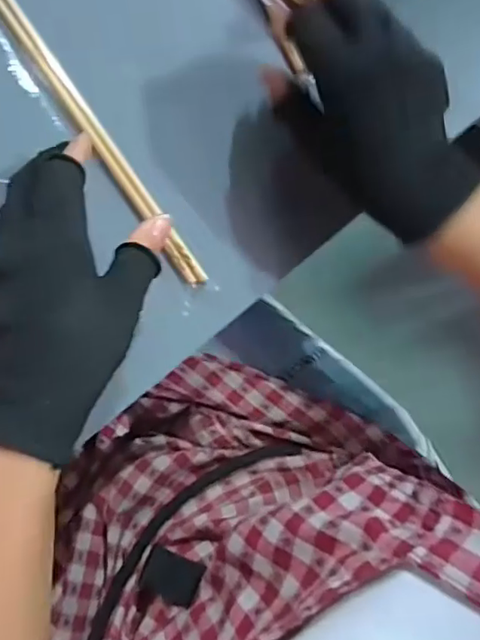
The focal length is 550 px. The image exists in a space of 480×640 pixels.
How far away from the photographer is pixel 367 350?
0.986 metres

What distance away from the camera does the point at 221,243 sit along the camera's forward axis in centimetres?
37.1

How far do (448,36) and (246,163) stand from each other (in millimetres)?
221

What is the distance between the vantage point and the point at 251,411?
0.450m

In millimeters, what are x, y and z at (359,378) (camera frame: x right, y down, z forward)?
(106, 49, 508)

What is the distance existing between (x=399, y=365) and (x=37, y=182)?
80.9cm

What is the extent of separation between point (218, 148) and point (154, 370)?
15.5cm

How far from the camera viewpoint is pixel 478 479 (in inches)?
38.06

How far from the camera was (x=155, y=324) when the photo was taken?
1.209ft

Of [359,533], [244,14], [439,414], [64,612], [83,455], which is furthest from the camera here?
[439,414]

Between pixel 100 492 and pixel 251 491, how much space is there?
0.414ft

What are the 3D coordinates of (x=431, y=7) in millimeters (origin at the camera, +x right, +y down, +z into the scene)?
(163, -263, 435)

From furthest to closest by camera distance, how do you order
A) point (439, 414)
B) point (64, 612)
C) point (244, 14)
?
point (439, 414) > point (64, 612) > point (244, 14)

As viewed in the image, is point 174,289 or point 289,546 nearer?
point 289,546

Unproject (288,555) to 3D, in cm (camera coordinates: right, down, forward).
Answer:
(2.5, 11.9, 31.0)

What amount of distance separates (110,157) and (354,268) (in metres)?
0.665

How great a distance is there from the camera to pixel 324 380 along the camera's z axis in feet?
1.579

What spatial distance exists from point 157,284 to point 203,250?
0.126 feet

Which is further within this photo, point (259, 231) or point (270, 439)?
point (270, 439)

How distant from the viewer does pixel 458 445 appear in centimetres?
97.1

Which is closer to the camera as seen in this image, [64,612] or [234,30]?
[234,30]

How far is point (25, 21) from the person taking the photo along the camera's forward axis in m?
0.341

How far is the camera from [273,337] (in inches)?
18.95
